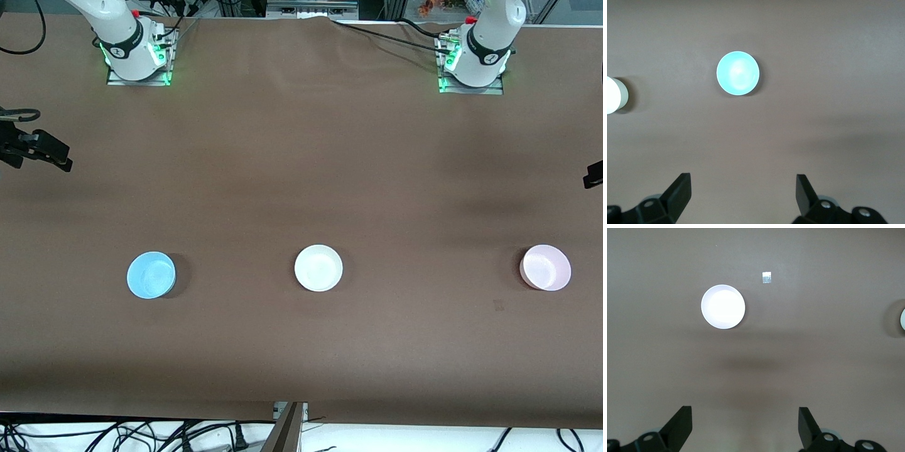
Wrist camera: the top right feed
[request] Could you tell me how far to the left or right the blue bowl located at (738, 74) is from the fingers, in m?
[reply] left by 0.043m
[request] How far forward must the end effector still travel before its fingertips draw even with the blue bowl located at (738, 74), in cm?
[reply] 39.3cm
